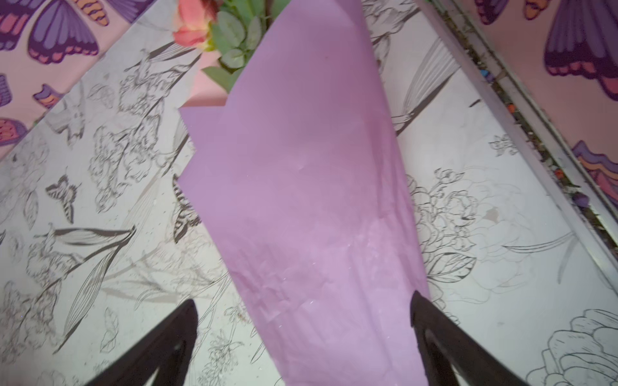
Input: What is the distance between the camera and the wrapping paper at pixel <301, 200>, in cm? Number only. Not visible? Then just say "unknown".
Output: 22.9
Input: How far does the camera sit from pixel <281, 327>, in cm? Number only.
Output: 22.6
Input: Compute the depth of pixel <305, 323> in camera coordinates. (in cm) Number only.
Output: 22.3
